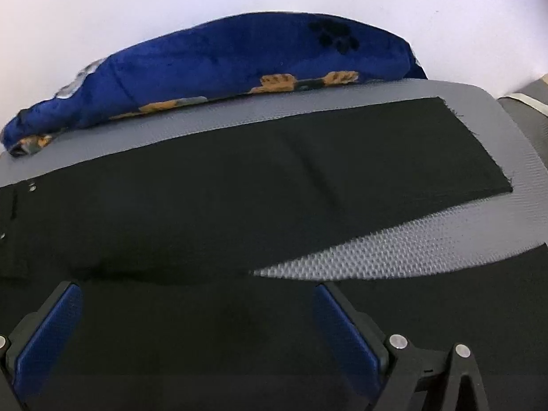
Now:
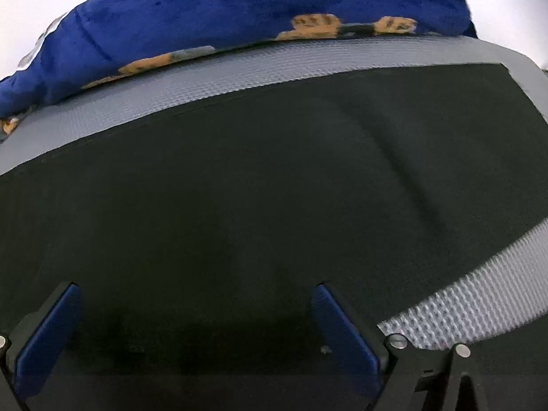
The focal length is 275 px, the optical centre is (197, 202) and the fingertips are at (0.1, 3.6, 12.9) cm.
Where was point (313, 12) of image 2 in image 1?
[275, 73]
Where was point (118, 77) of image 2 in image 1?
[137, 113]
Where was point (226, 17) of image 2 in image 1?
[215, 77]
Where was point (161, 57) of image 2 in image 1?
[169, 102]
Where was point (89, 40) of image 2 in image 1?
[119, 83]
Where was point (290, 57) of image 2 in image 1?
[259, 105]
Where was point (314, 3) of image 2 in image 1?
[275, 67]
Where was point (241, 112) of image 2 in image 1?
[218, 143]
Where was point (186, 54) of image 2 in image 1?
[186, 101]
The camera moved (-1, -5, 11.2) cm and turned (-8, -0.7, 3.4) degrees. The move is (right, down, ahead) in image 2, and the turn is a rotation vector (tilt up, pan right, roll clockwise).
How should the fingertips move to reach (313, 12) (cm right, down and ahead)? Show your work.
Same point in image 1: (275, 73)
Lens distortion: too large to triangulate
Depth ≈ 19.5 cm
Right of the camera ≈ 10.9 cm
Down from the camera ≈ -17.9 cm
From the fingertips = (right, down, depth) - fingertips = (10.9, -17.9, 19.5) - (0.1, 3.6, 12.9) = (10.8, -21.5, 6.6) cm
Would the fingertips close on that exact spot? no
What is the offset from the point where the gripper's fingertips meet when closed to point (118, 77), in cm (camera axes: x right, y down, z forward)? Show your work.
Same point in image 1: (137, 113)
Lens distortion: too large to triangulate
Depth ≈ 29.1 cm
Right of the camera ≈ -9.4 cm
Down from the camera ≈ -14.9 cm
From the fingertips = (right, down, depth) - fingertips = (-9.4, -14.9, 29.1) - (0.1, 3.6, 12.9) = (-9.5, -18.5, 16.2) cm
Would the fingertips close on that exact spot? no
